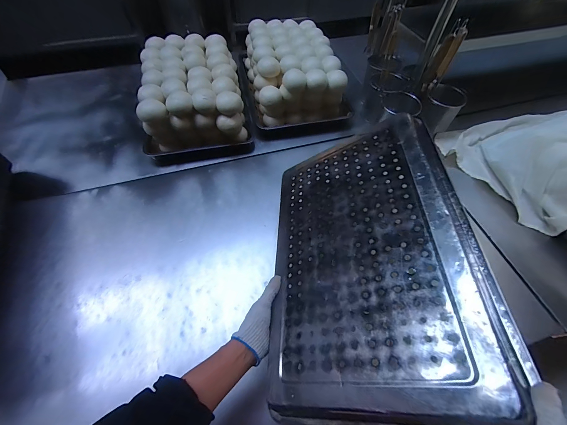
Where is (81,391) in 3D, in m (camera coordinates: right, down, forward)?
(-0.444, 0.393, 0.572)

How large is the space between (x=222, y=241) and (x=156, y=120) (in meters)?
0.473

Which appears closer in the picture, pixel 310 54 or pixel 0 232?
pixel 0 232

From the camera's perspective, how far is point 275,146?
3.342 ft

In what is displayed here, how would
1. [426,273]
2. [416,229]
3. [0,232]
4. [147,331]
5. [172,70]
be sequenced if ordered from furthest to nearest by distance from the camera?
[172,70] > [0,232] > [147,331] > [416,229] > [426,273]

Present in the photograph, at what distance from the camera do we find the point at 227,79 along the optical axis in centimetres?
92.2

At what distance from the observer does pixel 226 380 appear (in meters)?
0.427

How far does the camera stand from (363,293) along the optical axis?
41.7 cm

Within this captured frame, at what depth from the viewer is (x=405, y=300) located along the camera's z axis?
14.89 inches

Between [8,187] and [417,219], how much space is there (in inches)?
52.78

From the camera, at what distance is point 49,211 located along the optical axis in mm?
808

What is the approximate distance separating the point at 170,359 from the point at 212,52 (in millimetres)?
1091

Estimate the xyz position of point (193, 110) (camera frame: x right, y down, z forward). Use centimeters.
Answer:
(-30.4, -34.3, 87.6)

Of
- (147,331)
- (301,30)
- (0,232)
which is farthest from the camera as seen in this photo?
(301,30)

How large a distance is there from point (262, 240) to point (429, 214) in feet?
1.540

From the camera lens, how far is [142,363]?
60.1 cm

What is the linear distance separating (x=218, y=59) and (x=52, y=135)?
736mm

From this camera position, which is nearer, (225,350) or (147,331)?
(225,350)

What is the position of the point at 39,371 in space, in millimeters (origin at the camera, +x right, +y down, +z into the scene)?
(-556, 362, 593)

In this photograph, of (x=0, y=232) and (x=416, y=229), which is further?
(x=0, y=232)

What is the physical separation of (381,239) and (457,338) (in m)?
0.173

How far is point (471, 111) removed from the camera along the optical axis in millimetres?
1205

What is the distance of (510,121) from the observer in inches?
42.80
